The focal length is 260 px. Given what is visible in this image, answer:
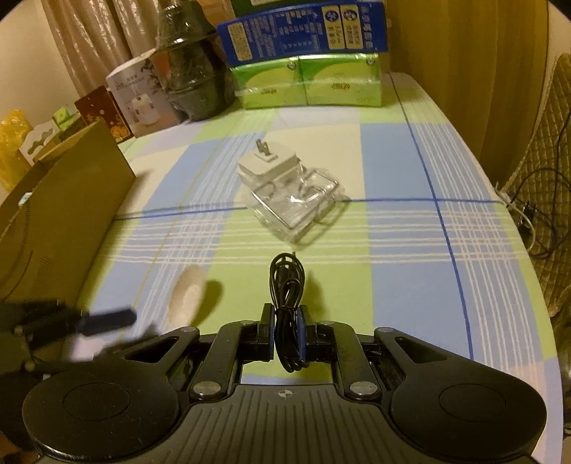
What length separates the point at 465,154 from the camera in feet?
0.909

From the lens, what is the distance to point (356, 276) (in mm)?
211

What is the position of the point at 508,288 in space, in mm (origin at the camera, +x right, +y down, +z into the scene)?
(191, 35, 166)

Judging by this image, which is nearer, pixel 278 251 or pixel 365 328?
pixel 365 328

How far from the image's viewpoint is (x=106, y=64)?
1.153 meters

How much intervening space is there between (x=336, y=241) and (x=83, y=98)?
2.147ft

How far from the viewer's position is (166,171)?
391 millimetres

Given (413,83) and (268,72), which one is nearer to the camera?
(268,72)

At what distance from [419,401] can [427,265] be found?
0.586 feet

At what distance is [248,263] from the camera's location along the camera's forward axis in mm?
243

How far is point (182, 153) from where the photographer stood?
0.417 m

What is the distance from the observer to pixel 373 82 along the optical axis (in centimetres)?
35.0

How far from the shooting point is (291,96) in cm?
42.1

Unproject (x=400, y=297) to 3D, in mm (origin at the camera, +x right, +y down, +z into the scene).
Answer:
(90, 39, 190)

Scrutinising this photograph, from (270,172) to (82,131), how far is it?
0.336 metres

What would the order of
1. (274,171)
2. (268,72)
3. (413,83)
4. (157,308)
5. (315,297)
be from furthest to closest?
(413,83)
(268,72)
(274,171)
(157,308)
(315,297)

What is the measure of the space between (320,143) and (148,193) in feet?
0.867

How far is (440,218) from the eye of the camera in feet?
0.746

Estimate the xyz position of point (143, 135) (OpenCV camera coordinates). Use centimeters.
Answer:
(-33.9, -26.8, 53.5)

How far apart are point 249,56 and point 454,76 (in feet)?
1.648

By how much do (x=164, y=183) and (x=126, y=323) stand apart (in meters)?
0.248

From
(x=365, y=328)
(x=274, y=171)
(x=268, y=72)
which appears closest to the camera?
(x=365, y=328)
